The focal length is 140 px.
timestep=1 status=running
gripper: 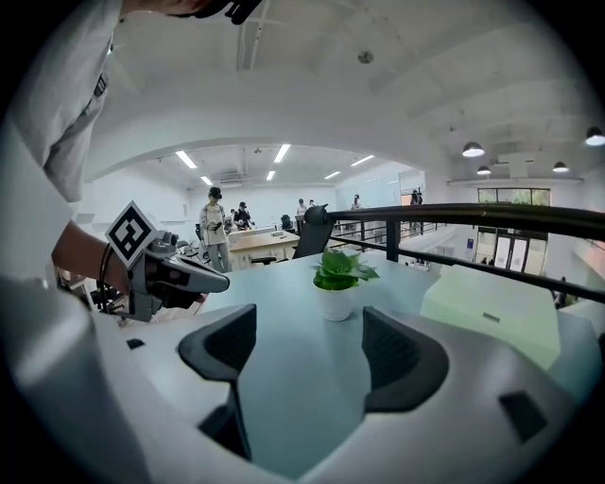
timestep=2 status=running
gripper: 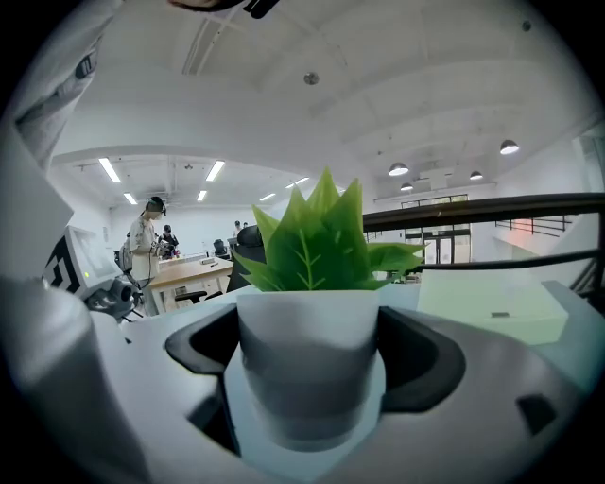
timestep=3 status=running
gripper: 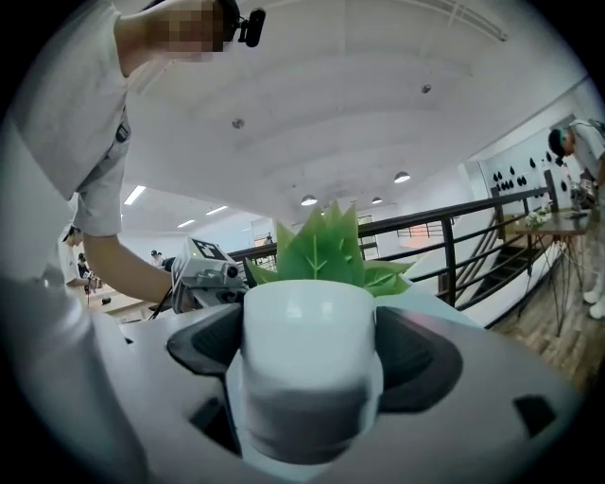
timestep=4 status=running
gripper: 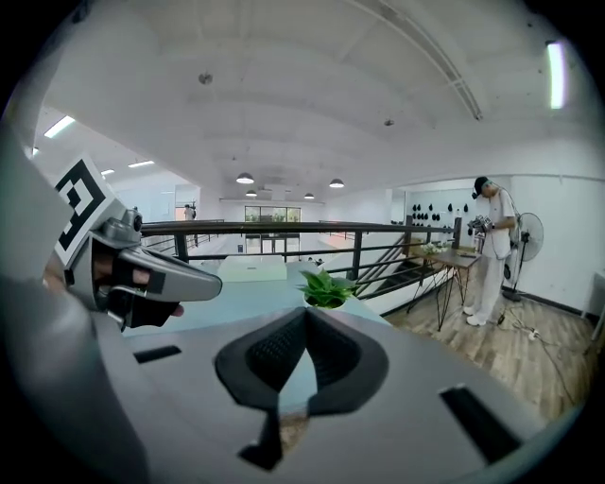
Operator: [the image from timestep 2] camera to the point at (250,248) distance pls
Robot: 0.98 metres.
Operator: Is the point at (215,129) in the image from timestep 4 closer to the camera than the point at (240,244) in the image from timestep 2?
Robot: No.
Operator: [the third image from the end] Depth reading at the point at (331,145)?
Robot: 3.32 metres.
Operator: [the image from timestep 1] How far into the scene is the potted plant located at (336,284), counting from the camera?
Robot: 0.29 metres.
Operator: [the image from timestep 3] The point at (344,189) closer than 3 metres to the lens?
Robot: No.
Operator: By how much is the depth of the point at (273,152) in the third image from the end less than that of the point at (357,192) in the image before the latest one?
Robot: 4.29 metres.
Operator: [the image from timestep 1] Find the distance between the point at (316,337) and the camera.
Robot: 0.27 metres.
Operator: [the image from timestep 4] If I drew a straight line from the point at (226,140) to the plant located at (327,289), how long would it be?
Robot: 5.05 metres.
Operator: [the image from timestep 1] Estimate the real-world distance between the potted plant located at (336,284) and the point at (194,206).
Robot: 7.70 metres.
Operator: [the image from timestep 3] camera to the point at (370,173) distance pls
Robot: 5.21 metres.
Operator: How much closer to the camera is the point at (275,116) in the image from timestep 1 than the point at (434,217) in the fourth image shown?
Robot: 2.27 metres.
